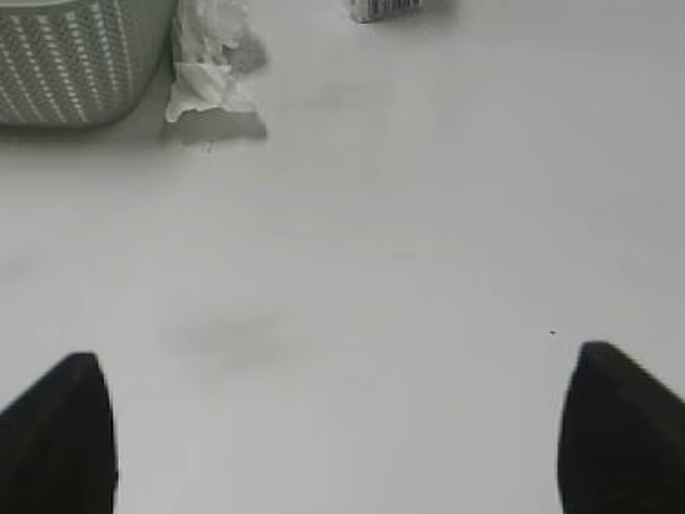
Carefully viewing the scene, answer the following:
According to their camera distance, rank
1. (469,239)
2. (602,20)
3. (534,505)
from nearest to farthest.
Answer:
1. (534,505)
2. (469,239)
3. (602,20)

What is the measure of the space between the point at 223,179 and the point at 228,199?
0.013 m

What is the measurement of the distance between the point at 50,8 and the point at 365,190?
0.522ft

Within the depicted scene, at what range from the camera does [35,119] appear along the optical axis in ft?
1.470

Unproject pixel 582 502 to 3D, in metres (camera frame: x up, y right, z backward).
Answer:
(-0.031, 0.030, -0.113)

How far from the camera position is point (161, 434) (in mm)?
356

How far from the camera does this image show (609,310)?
0.367 metres

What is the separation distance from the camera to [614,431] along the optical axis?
0.329 ft

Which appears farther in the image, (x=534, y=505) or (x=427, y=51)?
(x=427, y=51)

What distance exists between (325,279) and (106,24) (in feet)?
0.491

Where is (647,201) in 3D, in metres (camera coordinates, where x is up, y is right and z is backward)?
(0.025, 0.137, -0.400)

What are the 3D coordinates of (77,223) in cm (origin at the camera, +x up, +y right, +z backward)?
(1.6, -12.7, -42.8)

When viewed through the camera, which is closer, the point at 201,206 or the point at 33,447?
the point at 33,447

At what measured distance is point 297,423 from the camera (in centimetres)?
35.3

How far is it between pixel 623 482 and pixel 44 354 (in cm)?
32.5

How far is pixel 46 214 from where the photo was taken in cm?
43.3

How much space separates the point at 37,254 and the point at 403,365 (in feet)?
0.595

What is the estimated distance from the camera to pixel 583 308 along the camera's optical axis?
0.369 meters

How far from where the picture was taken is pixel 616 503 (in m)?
0.102

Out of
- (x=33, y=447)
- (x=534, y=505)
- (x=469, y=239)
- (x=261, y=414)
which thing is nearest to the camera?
(x=33, y=447)

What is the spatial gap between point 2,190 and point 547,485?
29.5 cm

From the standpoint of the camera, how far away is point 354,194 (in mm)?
422
